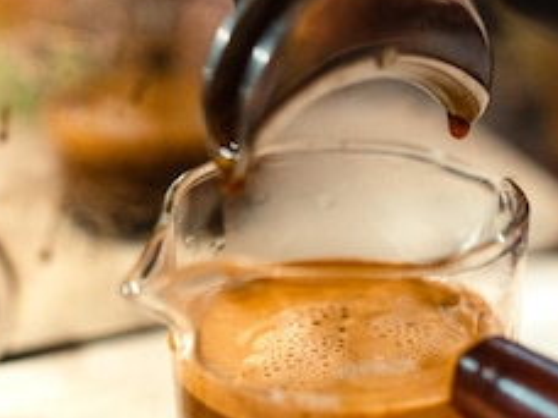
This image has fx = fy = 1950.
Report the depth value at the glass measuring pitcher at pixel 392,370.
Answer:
Looks like 38.5 cm.
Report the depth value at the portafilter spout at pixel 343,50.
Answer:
Looks like 35.2 cm.
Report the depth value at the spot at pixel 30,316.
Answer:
Looks like 47.4 cm.
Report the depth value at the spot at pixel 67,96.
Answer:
Looks like 45.7 cm.
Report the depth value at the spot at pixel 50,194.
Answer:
Looks like 46.5 cm.
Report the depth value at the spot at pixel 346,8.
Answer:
Looks like 34.9 cm.
